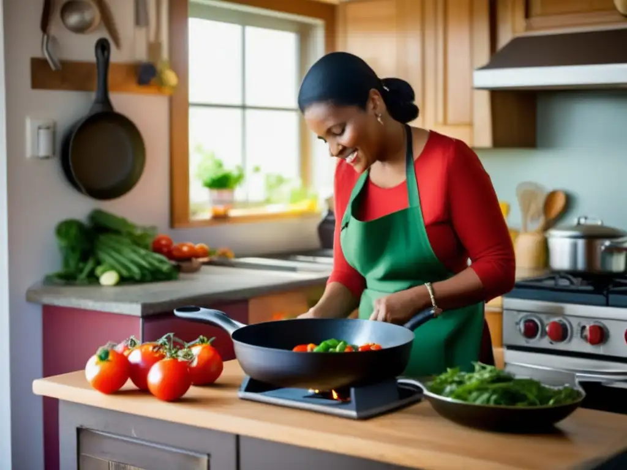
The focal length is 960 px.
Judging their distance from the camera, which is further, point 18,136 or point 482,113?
point 482,113

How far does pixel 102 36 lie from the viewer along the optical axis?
359cm

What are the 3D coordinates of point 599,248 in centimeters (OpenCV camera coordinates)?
(106, 5, 356)

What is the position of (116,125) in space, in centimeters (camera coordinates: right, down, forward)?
(-74, -41, 361)

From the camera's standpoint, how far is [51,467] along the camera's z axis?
3307 millimetres

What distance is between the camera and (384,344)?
6.25 ft

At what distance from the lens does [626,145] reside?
4094 millimetres

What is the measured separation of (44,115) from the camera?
339cm

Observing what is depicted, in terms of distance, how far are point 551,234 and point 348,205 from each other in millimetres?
1550

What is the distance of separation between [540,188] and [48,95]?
85.4 inches

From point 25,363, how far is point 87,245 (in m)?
0.47

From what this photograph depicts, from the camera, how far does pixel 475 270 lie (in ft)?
7.09

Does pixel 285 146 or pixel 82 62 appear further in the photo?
pixel 285 146

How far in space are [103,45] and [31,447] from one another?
1.44 meters

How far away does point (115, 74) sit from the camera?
3.62 meters

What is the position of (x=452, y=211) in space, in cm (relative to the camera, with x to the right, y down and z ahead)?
(32, -5, 223)

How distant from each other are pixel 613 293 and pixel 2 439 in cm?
214

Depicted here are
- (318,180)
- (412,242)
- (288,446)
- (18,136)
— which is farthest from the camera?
(318,180)

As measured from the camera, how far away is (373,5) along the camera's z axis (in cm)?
438

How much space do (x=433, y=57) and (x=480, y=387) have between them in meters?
2.73

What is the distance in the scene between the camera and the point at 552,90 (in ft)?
14.0

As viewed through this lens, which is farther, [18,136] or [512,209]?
[512,209]

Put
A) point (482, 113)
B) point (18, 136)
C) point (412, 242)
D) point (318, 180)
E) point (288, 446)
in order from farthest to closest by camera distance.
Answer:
point (318, 180) → point (482, 113) → point (18, 136) → point (412, 242) → point (288, 446)
